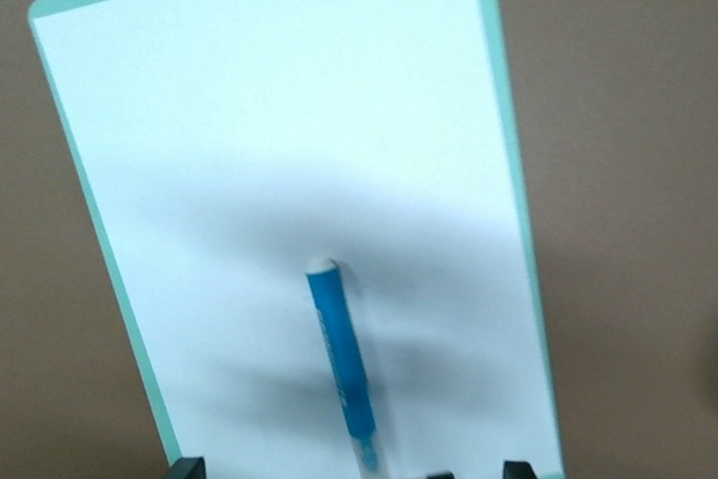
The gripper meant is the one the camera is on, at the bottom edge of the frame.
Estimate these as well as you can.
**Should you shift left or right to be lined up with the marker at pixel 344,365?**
left

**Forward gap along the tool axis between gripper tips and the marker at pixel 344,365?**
11.2 centimetres

